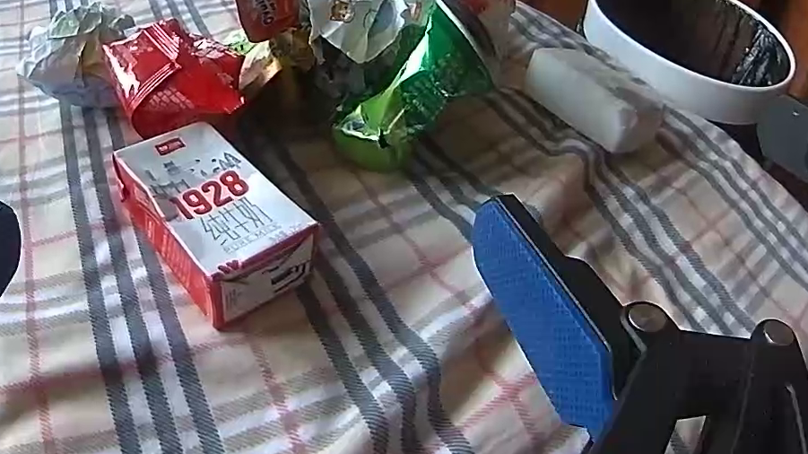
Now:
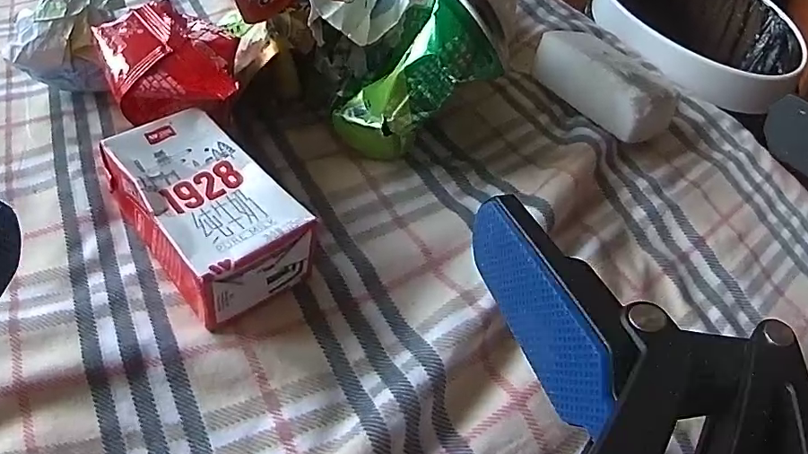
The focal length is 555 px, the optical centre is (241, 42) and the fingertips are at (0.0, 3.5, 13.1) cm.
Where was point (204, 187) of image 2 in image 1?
[212, 195]
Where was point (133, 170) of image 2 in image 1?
[144, 179]
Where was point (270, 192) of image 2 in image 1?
[274, 199]
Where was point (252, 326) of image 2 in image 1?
[258, 324]
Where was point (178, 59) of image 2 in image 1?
[186, 75]
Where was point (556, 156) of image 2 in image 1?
[547, 166]
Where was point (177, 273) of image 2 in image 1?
[186, 275]
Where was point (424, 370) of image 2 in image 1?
[420, 364]
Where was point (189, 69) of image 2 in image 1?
[197, 85]
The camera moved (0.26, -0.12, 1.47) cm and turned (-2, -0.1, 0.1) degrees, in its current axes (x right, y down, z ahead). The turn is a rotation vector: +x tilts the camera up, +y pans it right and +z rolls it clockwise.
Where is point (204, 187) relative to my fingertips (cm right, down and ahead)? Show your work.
Same point in image 1: (212, 195)
Lens distortion: small
Corrected for the turn = (212, 195) rotated by (2, 0.1, -0.1) degrees = (213, 174)
Disparity in y = 174 - 187 = -13 px
Pixels from centre = 174 - 42 = 132 px
Depth = (focal length * move down - pixels from centre * move ahead) / disparity = (555 * (-0.12) - 132 * 1.47) / (-13) = (-66.6 - 194.04) / (-13) = -260.64 / (-13) = 20.0 cm
Right of the camera: about -1.4 cm
Down from the camera: about 5.4 cm
Offset = (right, down, depth) - fingertips = (-1.4, 5.4, 20.0) - (0.0, 3.5, 13.1) = (-1.4, 1.9, 6.9) cm
Would closing now pinch that exact spot? no
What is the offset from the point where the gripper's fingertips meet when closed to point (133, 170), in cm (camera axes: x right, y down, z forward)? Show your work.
Same point in image 1: (144, 179)
Lens distortion: small
Corrected for the turn = (144, 179) rotated by (2, 0.1, -0.1) degrees = (146, 159)
Disparity in x = 146 - 133 = 13 px
Pixels from centre = 146 - 241 = -95 px
Depth = (focal length * move right - pixels from centre * move ahead) / disparity = (555 * 0.26 - (-95) * 1.47) / 13 = (144.3 - (-139.65)) / 13 = 283.95 / 13 = 21.8 cm
Right of the camera: about -4.4 cm
Down from the camera: about 5.2 cm
Offset = (right, down, depth) - fingertips = (-4.4, 5.2, 21.8) - (0.0, 3.5, 13.1) = (-4.4, 1.7, 8.7) cm
Would closing now pinch that exact spot? no
